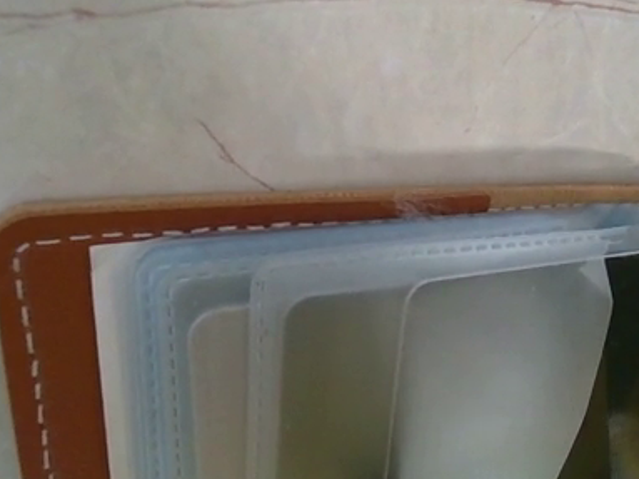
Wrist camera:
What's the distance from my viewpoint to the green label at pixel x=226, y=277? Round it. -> green label not found
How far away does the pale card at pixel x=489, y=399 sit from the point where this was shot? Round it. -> 9 centimeters
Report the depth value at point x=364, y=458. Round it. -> 9 centimeters
